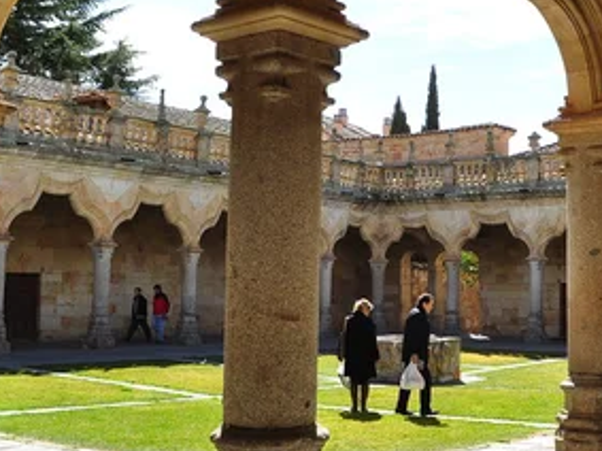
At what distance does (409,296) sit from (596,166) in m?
26.1

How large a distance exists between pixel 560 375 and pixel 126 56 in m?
26.2

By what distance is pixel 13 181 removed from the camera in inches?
853

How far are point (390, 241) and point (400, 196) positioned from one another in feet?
4.60

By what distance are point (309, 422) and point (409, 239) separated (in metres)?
27.4

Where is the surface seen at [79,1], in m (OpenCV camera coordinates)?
(-8.15, -8.37, 37.38)

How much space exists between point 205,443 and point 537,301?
18.5 m

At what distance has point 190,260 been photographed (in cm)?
2478

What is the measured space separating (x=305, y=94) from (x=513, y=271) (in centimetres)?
2667

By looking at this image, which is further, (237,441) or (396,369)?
(396,369)

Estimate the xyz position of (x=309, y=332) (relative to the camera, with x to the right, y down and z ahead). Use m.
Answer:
(0.04, 0.46, 4.14)

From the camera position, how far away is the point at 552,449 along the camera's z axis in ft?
28.8

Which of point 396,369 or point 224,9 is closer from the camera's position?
point 224,9

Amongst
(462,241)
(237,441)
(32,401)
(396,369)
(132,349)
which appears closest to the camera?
(237,441)

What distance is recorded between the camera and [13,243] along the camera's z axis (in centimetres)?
2489

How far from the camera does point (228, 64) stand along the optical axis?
169 inches

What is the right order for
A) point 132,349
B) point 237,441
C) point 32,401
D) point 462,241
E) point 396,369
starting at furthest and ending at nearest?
point 462,241 > point 132,349 > point 396,369 > point 32,401 > point 237,441

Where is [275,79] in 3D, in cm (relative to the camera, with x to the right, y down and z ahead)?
(-10, -62, 416)

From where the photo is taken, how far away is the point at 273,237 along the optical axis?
4087 mm

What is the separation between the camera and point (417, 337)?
37.0 feet

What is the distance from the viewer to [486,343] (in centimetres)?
2644

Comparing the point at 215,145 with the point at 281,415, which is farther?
the point at 215,145

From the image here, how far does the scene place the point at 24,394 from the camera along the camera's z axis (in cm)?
1360
